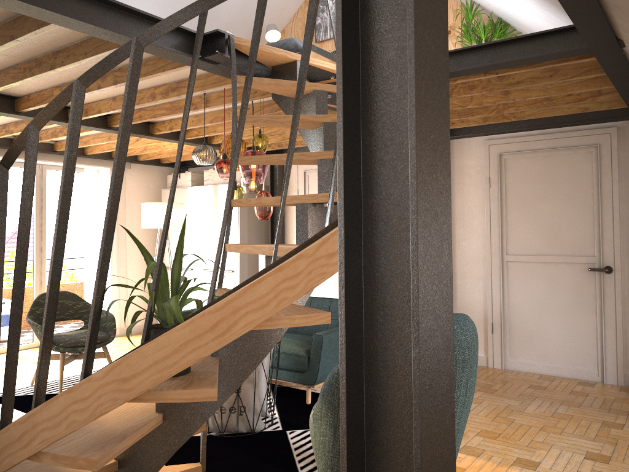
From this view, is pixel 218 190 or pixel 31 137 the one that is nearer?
pixel 31 137

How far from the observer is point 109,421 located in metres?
2.15

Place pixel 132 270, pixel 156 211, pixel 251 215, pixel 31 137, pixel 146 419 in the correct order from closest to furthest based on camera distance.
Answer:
pixel 31 137, pixel 146 419, pixel 156 211, pixel 251 215, pixel 132 270

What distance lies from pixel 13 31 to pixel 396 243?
8.80 feet

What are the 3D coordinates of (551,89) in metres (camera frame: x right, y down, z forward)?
(1.75, -0.91, 4.00)

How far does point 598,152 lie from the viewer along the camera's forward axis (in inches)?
195

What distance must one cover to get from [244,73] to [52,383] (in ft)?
11.8

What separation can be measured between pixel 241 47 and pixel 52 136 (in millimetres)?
3474

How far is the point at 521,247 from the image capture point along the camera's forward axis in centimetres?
536

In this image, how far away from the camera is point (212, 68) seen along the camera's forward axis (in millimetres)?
3171

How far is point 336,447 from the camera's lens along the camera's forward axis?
2.64 m

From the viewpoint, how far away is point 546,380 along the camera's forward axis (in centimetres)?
502

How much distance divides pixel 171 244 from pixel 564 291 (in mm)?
4974

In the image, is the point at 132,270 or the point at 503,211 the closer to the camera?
the point at 503,211

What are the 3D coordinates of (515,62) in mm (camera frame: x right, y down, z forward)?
(1168, -870, 3161)

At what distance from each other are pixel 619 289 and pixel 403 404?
15.6ft

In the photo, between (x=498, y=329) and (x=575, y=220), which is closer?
(x=575, y=220)

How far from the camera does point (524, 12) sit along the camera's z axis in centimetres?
385

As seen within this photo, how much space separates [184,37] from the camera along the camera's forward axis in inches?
118

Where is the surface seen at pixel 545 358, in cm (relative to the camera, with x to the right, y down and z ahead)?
(221, 139, 521)

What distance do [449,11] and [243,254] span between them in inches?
145

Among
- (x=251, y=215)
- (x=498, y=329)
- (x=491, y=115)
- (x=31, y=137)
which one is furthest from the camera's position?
(x=251, y=215)

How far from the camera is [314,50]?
12.6 ft
